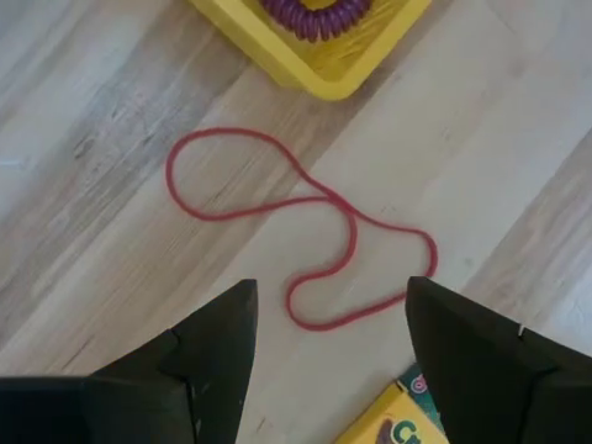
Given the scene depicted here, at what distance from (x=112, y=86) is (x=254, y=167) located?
58 mm

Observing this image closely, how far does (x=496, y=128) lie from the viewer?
17.4 cm

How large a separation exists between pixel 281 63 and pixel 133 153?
2.97 inches

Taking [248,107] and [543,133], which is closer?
[248,107]

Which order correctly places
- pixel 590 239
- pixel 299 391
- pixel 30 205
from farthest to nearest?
pixel 590 239 → pixel 299 391 → pixel 30 205

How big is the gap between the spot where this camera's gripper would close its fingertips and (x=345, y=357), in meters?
0.071

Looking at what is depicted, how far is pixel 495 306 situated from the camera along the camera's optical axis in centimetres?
18.1

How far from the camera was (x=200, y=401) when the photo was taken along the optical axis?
0.062m

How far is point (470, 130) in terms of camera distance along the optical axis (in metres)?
0.172

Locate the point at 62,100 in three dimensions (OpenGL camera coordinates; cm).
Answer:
(-8.3, 4.3, -14.2)

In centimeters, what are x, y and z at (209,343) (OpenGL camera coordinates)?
(-1.5, -2.1, -6.8)

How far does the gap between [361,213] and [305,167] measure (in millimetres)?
31

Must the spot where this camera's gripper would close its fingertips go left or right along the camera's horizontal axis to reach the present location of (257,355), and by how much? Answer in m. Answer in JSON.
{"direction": "left", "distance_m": 0.027}

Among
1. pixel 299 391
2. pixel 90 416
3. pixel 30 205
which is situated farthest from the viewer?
pixel 299 391

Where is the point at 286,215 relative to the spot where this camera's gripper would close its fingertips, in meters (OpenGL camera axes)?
(-0.015, 0.023, -0.051)

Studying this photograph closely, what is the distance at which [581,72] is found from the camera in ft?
0.591

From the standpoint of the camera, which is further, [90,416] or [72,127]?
[72,127]

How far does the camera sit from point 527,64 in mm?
175

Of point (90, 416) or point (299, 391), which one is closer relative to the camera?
point (90, 416)

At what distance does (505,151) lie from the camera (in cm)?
17.6

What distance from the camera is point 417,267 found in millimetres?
172

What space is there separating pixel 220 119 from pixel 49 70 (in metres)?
0.061

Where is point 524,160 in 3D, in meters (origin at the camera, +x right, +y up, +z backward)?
(0.103, 0.028, -0.178)

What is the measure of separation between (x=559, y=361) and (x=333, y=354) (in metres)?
0.115

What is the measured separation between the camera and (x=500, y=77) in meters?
0.173

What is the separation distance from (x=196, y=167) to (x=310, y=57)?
0.189 ft

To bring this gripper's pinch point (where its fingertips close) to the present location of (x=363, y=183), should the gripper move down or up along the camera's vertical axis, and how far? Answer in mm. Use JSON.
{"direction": "up", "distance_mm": 36}
